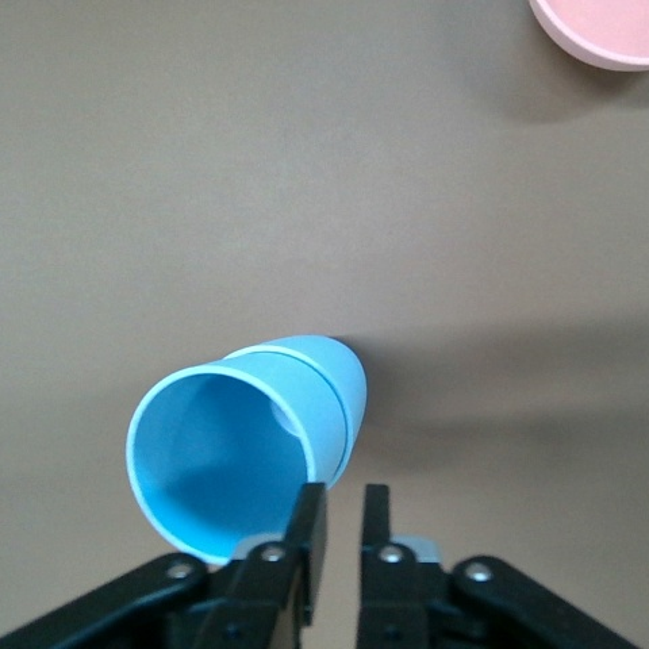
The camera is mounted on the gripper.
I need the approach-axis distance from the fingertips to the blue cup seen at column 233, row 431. ~4.1 inches
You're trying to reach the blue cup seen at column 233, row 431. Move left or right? left
